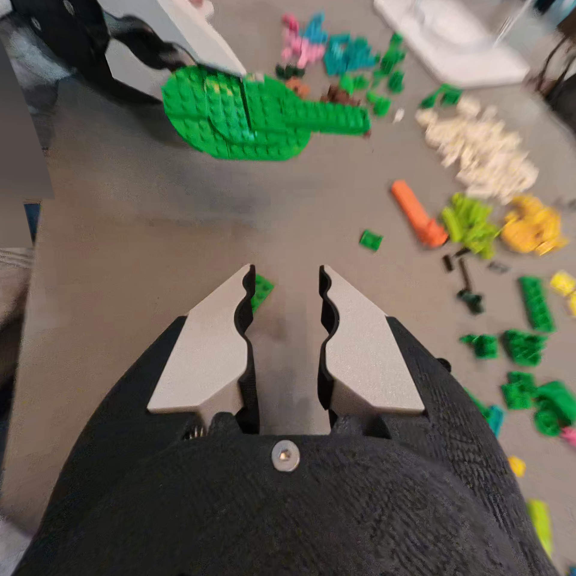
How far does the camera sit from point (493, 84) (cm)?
33.7

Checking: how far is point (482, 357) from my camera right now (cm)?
18.0

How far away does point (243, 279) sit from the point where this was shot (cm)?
11.7

